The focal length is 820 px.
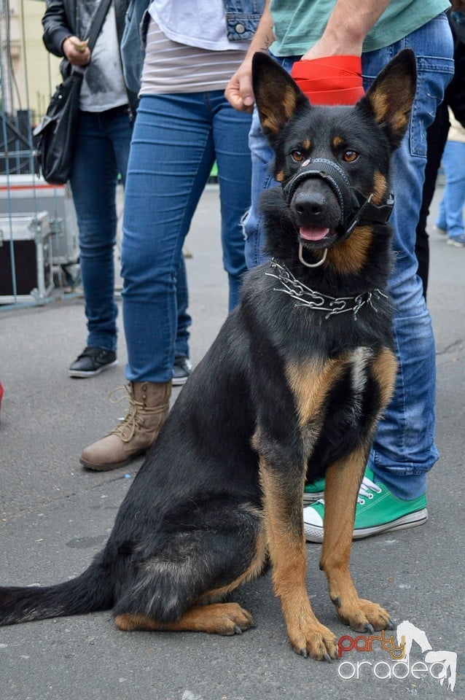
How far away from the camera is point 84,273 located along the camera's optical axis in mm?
5234

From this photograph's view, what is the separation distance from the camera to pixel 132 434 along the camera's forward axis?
392cm

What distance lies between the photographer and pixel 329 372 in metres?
2.35

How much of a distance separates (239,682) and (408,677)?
0.47 meters

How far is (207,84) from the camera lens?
359cm

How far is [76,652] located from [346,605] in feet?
2.71

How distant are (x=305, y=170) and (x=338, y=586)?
1267 mm

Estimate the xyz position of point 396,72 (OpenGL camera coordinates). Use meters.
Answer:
(0.49, 0.82, -2.44)

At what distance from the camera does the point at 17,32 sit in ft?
33.0

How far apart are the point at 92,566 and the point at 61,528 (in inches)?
30.5

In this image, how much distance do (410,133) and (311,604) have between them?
5.30ft

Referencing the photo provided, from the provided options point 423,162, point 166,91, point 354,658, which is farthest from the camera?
point 166,91

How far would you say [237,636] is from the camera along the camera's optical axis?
2.50 metres

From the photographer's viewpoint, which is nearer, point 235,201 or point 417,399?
point 417,399

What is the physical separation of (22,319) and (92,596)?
4.70 meters

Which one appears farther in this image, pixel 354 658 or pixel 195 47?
pixel 195 47

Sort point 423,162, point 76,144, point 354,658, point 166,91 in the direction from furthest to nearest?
point 76,144 → point 166,91 → point 423,162 → point 354,658

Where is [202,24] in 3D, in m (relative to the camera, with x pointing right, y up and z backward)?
(-0.13, 1.43, -3.62)

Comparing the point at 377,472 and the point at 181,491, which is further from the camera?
the point at 377,472

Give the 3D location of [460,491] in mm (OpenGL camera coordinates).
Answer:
(980, -610, -3547)

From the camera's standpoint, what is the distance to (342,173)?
228 cm

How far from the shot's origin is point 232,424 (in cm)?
256

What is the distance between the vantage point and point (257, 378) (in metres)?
2.44
